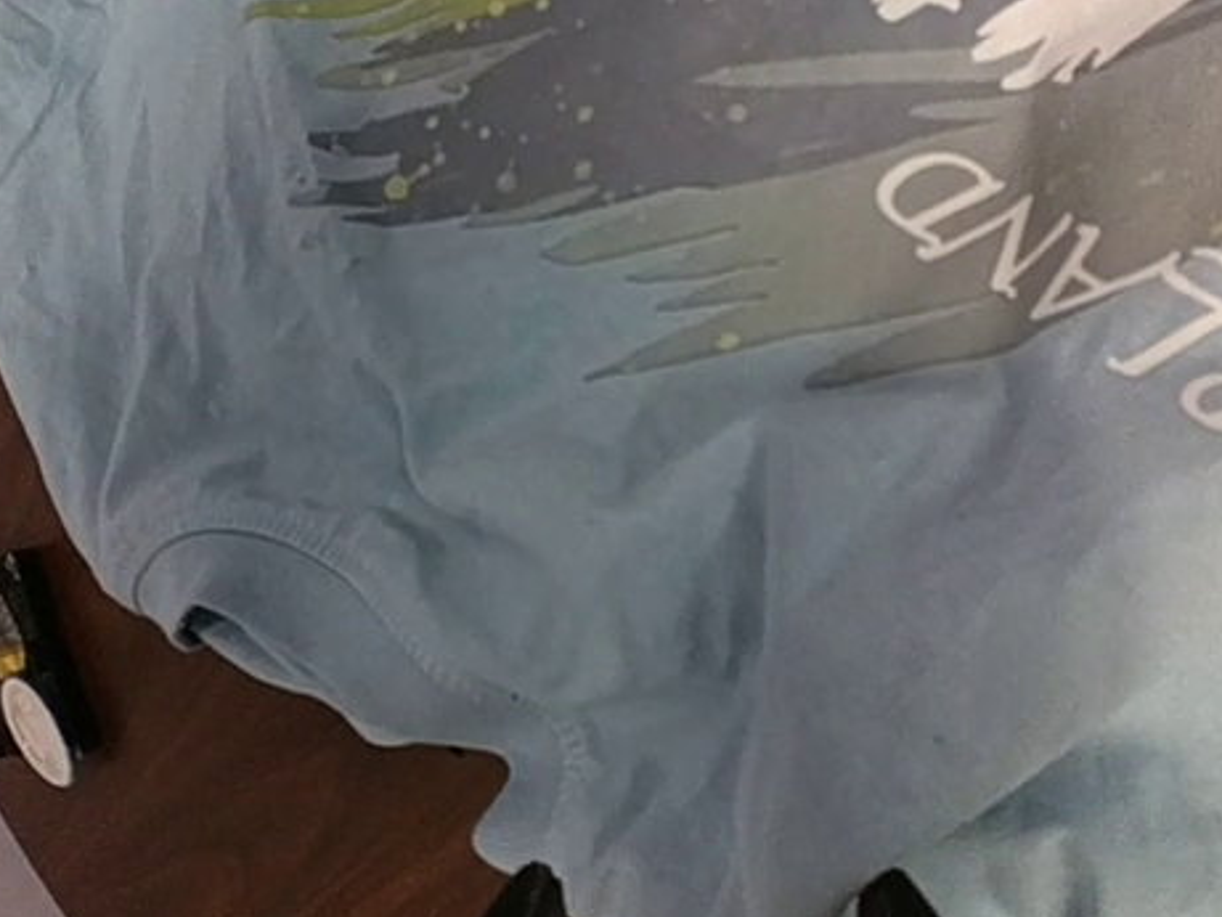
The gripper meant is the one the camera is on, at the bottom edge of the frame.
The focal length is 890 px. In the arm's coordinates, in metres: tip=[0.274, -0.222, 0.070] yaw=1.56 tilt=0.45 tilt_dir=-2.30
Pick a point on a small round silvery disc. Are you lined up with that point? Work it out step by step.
Small round silvery disc: pixel (33, 724)
Where the gripper would land: (758, 830)
Error right in the image ≈ -0.261 m
Error up in the image ≈ -0.062 m (as if seen from straight overhead; perspective puts the point's pixel above the landing spot)
Image right, in the arm's axes = (cos(yaw), sin(yaw)) = (cos(1.56), sin(1.56)) = (0.011, 1.000)
Image up, in the arm's axes = (-sin(yaw), cos(yaw)) = (-1.000, 0.011)
Move = error right · image right + error up · image up = -0.261 · (0.011, 1.000) + (-0.062) · (-1.000, 0.011) = (0.059, -0.262) m
Goal = tip + move = (0.274, -0.222) + (0.059, -0.262) = (0.333, -0.484) m
Length of the move = √(0.059² + (-0.262)²) = 0.269 m
Lined up (within 0.02 m)? 0.269 ≥ 0.02, so no
